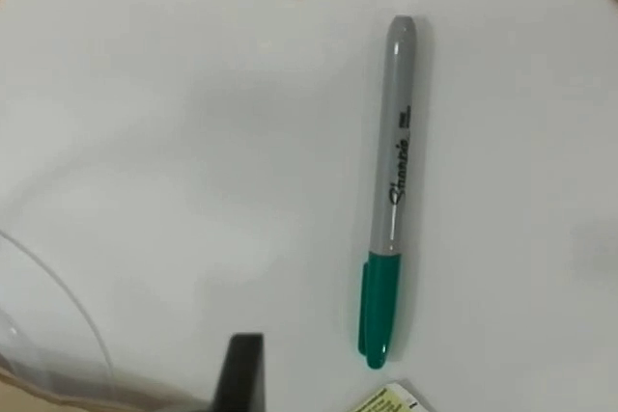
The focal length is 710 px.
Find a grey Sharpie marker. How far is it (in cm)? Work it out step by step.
Location: (380, 269)
Edge pixels: (371, 367), (406, 16)
Size in pixels = sqrt((406 - 371)**2 + (367 - 16)**2) = 353 px
True size ~ 13.5 cm
Distance = focal length * true size / size in pixels = 710 * 13.5 / 353 = 27.2 cm
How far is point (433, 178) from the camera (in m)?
0.271
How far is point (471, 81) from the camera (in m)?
0.259
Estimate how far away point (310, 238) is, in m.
0.279
